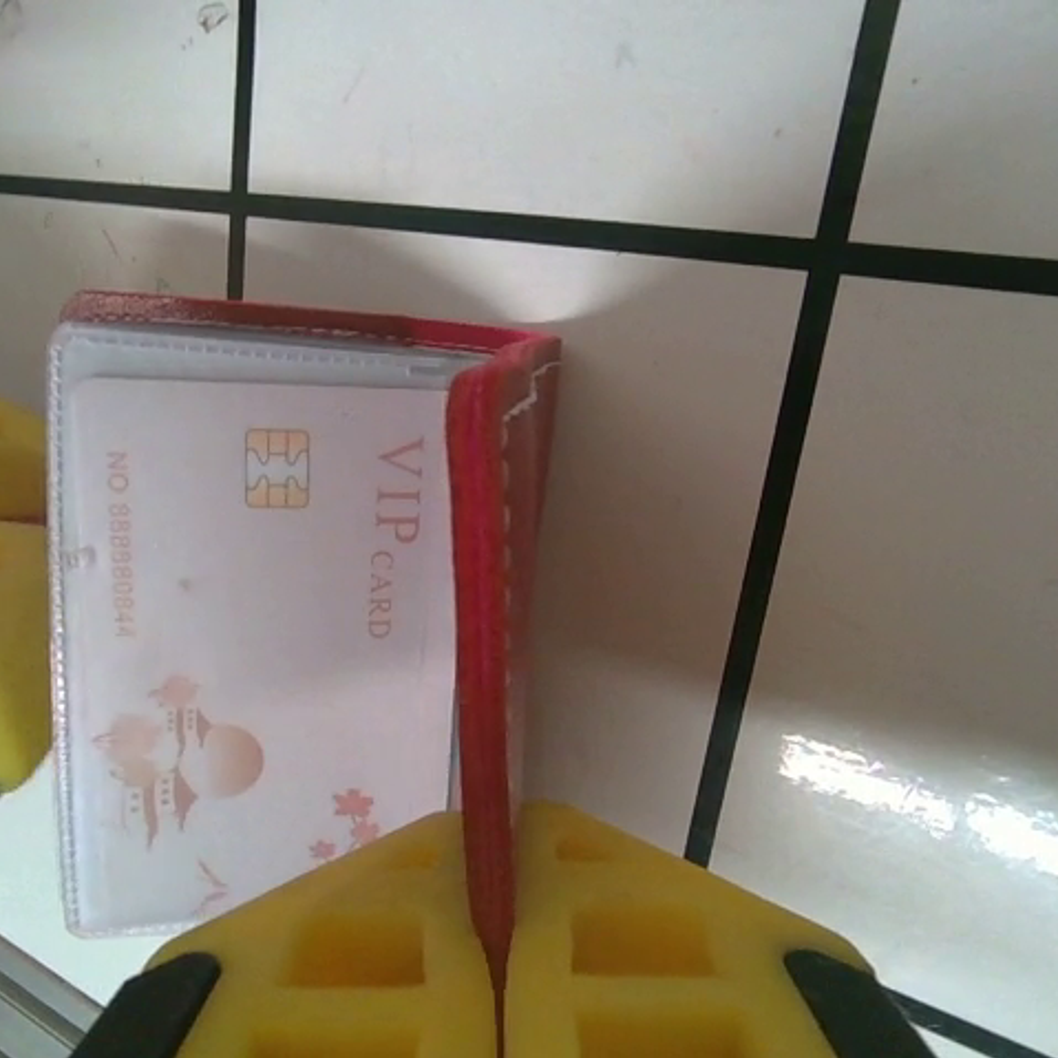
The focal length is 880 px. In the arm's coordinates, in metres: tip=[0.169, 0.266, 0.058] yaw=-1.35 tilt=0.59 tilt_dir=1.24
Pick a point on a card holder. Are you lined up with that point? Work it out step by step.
Card holder: pixel (489, 553)
Where the gripper would land: (648, 714)
Offset right in the picture ≈ 0.009 m, after correcting for the viewing angle (in raw pixels, the point is left of the landing spot)
Offset up in the picture ≈ 0.037 m
Picture right, in the arm's axes = (cos(yaw), sin(yaw)) = (cos(-1.35), sin(-1.35)) = (0.219, -0.976)
Picture up, in the arm's axes = (-sin(yaw), cos(yaw)) = (0.976, 0.219)
Move = offset right × picture right + offset up × picture up = 0.009 × (0.219, -0.976) + 0.037 × (0.976, 0.219) = (0.038, -0.001) m
Goal = tip + move = (0.169, 0.266) + (0.038, -0.001) = (0.207, 0.265) m
Distance to move = √(0.038² + (-0.001)²) = 0.038 m
Lined up (within 0.02 m)? 0.038 ≥ 0.02, so no
